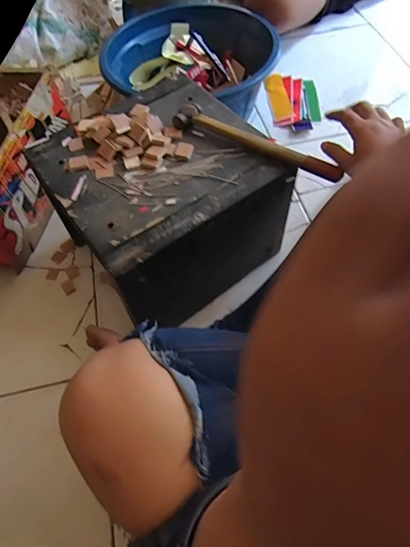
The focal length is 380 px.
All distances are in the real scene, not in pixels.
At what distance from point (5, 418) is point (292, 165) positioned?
1.737 feet

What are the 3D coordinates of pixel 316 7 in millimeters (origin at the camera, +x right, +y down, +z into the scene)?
(275, -653, 939)

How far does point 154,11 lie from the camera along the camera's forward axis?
32.95 inches

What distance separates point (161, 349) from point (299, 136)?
0.617m

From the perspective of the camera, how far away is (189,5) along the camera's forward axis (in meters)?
0.866

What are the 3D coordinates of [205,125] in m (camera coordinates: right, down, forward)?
(0.001, -0.203, 0.522)

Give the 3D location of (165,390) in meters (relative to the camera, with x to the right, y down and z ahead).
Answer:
(-0.037, 0.111, 0.362)

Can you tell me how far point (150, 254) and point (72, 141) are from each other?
0.233 m

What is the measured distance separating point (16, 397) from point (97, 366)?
10.19 inches

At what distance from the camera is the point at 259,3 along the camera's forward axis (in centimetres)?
88.2

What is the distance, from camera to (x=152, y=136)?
1.702 feet

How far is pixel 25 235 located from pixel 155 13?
57.0 centimetres

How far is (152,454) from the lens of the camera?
0.333m

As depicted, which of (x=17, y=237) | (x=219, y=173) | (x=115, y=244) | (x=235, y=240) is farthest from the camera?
(x=17, y=237)

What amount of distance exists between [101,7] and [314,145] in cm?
72.2

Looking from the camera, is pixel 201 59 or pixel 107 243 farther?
pixel 201 59

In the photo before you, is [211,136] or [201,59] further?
[201,59]

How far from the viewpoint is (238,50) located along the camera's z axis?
90.1 centimetres

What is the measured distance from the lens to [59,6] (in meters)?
1.018

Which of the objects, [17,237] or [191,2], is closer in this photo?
[17,237]

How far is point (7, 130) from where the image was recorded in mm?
605

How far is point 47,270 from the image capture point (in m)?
0.676

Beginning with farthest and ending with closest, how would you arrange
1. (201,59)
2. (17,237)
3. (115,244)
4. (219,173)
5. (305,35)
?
(305,35) → (201,59) → (17,237) → (219,173) → (115,244)
